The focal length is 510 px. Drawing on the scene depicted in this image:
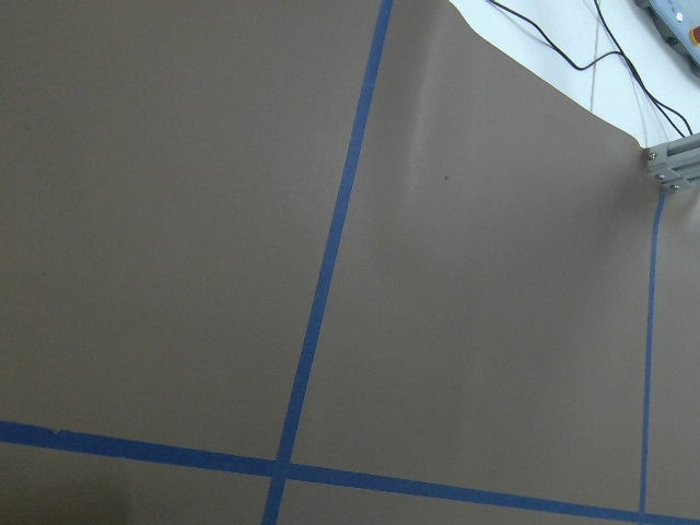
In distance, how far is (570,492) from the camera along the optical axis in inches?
18.12

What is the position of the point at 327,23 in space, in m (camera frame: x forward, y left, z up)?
(0.389, 0.017, 0.185)

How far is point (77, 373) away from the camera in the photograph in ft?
0.909

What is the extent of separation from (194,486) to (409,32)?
0.380 metres

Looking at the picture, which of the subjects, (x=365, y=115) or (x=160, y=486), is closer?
(x=160, y=486)

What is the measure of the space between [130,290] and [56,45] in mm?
148

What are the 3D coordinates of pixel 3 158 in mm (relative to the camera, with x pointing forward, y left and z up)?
(272, 187, 57)

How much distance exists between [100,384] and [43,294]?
0.058 metres

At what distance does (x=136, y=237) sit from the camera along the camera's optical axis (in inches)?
11.86

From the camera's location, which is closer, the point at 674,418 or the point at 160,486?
the point at 160,486

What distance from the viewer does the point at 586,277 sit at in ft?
1.670

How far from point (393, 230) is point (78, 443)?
0.251 meters

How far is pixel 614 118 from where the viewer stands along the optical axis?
2.502ft

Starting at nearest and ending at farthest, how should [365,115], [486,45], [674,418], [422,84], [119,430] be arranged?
[119,430] → [365,115] → [422,84] → [486,45] → [674,418]

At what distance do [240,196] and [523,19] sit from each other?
0.544 m

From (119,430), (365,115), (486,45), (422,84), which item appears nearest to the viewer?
(119,430)

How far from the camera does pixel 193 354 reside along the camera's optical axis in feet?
1.014

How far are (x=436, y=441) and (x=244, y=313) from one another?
18.3cm

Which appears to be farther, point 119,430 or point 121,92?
point 121,92

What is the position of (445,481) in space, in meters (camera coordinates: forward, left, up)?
(0.392, -0.074, -0.168)

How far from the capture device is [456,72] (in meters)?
0.452

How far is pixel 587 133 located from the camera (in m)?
0.539

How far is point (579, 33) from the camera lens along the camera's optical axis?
745 mm
